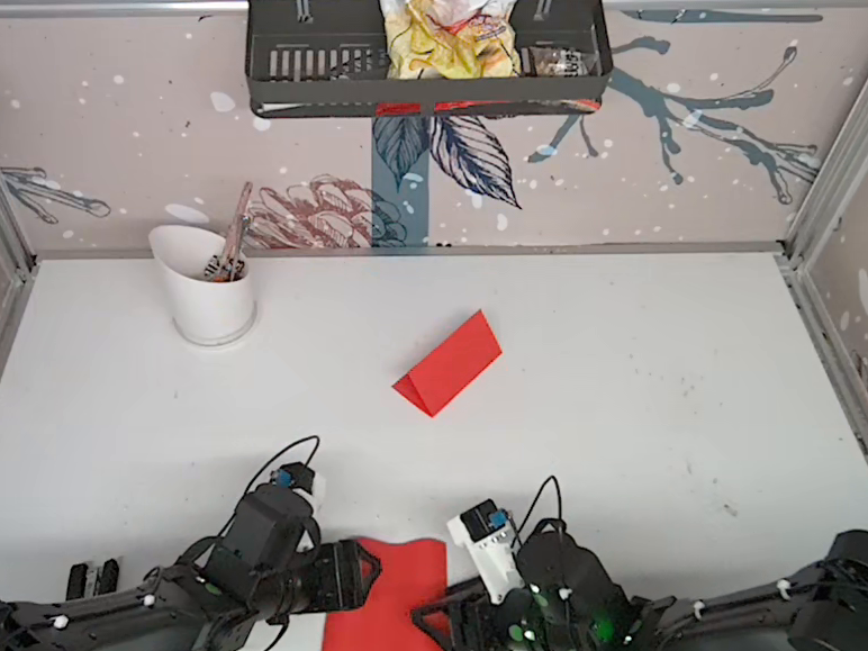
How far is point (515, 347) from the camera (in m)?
1.109
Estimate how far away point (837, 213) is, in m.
1.190
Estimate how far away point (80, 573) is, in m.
0.894
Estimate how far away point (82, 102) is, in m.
1.090
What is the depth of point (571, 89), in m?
0.910
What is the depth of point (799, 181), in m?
1.215
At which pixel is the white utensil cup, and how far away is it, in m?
(204, 310), 1.091 m
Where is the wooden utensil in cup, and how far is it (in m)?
(229, 265), 1.111 m
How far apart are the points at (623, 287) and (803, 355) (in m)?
0.257
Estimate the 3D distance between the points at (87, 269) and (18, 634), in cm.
84.7
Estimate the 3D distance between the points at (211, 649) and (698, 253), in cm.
94.2
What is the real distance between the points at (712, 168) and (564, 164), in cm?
22.1
